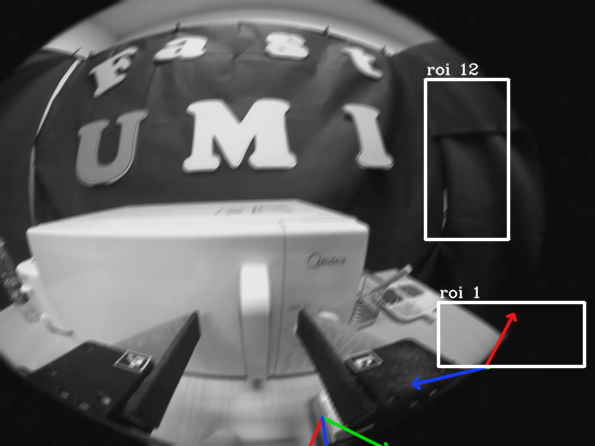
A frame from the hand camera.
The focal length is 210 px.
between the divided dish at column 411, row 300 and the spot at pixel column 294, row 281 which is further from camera divided dish at column 411, row 300
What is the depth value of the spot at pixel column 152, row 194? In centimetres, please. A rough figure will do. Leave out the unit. 48
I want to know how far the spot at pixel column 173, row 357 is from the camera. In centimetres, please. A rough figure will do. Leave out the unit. 7
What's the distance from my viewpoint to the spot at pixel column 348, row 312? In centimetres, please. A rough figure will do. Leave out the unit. 17
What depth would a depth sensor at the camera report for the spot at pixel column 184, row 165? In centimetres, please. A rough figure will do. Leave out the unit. 50
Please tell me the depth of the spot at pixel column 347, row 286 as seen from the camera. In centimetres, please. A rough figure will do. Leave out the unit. 16
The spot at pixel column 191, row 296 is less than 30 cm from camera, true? Yep
